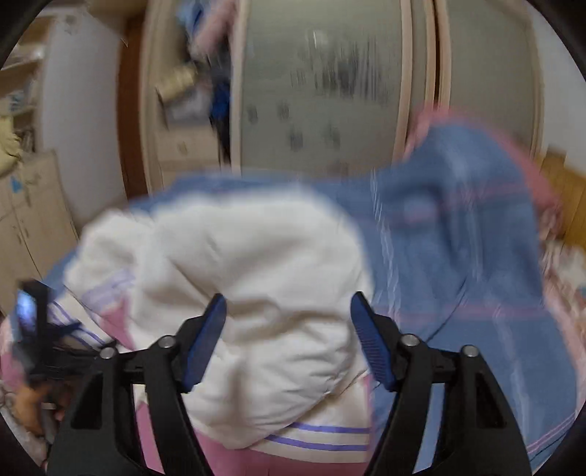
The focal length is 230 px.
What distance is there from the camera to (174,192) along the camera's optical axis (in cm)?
71.1

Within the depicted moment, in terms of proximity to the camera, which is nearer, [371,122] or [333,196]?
[333,196]

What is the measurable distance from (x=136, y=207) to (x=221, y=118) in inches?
25.09

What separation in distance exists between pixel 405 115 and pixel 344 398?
1.06 metres

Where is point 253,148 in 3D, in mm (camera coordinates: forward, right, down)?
(993, -181, -438)

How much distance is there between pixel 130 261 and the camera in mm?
264

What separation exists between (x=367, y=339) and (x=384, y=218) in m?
0.57

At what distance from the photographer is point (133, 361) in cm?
6.1

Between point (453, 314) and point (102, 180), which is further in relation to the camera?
point (102, 180)

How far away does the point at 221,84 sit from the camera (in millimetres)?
899

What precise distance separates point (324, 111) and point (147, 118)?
0.97m

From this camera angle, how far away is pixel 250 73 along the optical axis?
2.646ft

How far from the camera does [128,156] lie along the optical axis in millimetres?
1571

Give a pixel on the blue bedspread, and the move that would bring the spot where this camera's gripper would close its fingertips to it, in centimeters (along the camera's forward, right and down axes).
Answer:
(457, 275), offset (27.5, 37.6, 4.3)

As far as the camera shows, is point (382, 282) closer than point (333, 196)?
Yes

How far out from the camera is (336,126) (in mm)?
896

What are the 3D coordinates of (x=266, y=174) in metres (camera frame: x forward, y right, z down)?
(1.054, -0.123, -0.320)

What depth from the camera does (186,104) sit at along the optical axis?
97.1 cm

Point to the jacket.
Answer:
(234, 278)
